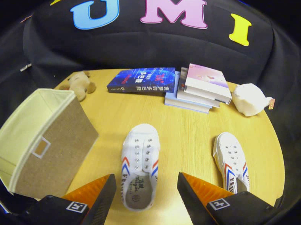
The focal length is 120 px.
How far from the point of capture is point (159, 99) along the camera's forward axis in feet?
1.576

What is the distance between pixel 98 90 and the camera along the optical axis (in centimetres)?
54.2

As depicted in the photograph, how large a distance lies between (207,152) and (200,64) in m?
0.612

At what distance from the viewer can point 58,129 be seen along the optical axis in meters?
0.195

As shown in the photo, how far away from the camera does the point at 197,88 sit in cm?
37.5

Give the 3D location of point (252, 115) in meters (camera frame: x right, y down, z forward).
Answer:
(0.417, -0.003, 0.391)

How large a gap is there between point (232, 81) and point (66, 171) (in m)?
1.004

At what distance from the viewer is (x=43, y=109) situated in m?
0.301

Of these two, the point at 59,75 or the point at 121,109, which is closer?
the point at 121,109

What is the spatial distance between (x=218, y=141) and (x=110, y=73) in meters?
0.682

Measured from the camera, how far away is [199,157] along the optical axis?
11.14 inches

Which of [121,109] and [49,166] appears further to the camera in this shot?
[121,109]

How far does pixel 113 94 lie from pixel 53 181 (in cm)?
43.7

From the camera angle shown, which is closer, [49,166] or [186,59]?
[49,166]

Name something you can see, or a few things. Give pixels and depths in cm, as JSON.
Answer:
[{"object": "white plush", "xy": [249, 98], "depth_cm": 35.5}, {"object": "toy", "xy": [80, 84], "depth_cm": 49.0}, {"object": "box", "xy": [43, 144], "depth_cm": 15.8}]

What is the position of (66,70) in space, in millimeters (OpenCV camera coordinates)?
(-656, -406, 778)

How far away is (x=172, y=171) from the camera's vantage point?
25.6 cm

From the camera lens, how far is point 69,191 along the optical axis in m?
0.204
